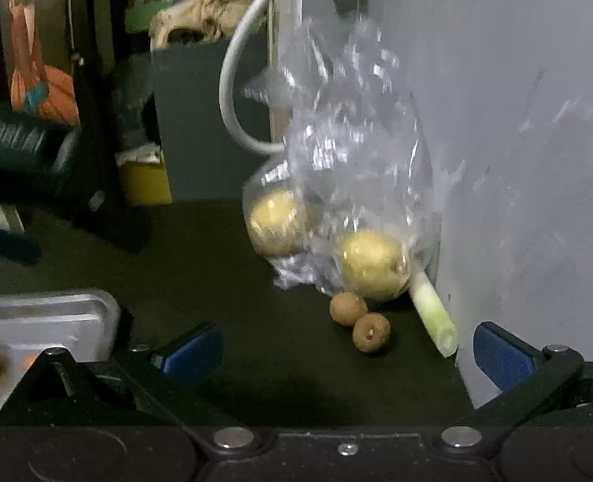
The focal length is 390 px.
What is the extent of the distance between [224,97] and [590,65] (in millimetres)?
479

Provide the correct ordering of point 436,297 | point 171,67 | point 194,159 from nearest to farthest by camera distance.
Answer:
point 436,297 → point 171,67 → point 194,159

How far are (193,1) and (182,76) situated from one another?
499mm

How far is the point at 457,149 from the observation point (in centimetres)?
24.5

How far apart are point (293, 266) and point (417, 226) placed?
0.114 meters

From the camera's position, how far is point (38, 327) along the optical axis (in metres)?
0.295

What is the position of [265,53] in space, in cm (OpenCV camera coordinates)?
(-9.4, -49.7, 95.0)

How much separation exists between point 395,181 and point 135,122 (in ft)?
5.022

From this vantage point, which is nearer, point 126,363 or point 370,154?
point 126,363

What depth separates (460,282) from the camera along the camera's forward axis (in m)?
0.254

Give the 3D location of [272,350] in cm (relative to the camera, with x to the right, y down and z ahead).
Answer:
(-1.9, 8.1, 28.1)

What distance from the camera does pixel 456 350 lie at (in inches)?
10.30

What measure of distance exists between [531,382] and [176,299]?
0.999 ft

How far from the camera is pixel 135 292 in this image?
1.106 feet

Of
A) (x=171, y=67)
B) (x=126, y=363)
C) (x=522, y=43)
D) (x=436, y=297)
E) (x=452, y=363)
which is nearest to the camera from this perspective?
(x=126, y=363)

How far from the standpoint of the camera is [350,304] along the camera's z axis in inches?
11.21

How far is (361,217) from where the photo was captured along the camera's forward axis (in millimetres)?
299

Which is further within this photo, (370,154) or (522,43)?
(370,154)

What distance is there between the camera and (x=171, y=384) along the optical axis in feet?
0.252

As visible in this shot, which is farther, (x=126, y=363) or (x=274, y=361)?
(x=274, y=361)

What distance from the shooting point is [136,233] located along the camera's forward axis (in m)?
0.412

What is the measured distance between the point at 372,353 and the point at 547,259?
154 mm

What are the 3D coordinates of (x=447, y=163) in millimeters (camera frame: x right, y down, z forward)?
(109, -56, 262)
